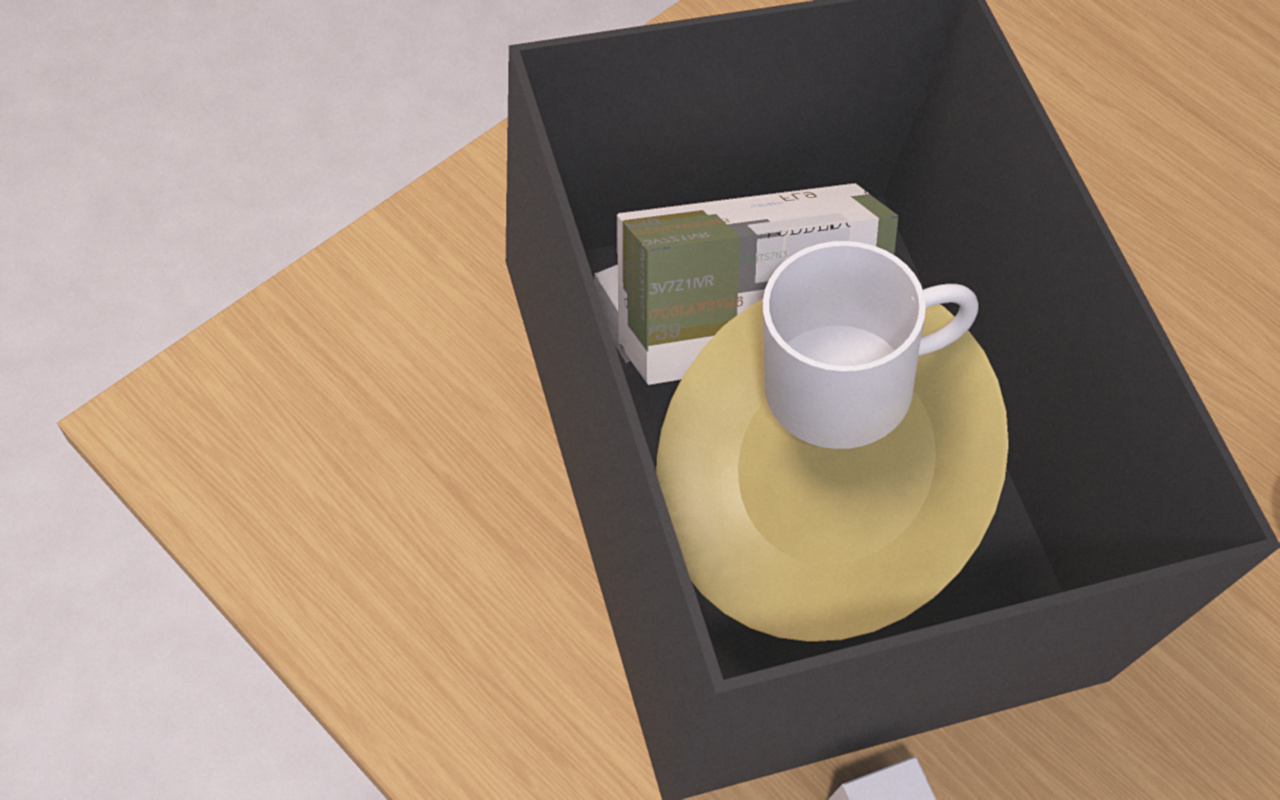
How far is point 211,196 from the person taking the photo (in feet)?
6.629

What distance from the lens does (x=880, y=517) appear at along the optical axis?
80.2cm

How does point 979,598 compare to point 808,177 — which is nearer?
point 979,598

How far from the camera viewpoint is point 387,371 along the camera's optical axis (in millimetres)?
938

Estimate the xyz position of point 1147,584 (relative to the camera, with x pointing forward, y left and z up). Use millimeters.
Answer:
(675, -250, -91)

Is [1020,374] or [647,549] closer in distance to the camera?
[647,549]

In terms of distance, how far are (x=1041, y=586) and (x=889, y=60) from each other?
361mm

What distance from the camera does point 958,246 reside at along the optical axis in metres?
0.946

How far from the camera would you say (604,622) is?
2.836ft

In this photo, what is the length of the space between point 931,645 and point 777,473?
20.7 centimetres

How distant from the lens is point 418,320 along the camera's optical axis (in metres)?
0.960

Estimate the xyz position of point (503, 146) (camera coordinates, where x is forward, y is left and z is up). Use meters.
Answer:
(1.042, 0.104, 0.193)

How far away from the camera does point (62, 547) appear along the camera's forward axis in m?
1.737

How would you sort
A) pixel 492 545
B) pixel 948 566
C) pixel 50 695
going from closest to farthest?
pixel 948 566, pixel 492 545, pixel 50 695

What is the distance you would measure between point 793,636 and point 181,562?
384 millimetres

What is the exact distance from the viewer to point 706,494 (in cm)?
85.5

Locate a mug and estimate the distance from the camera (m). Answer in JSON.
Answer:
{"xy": [849, 327], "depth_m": 0.821}

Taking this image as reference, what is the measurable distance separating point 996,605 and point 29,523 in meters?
1.325
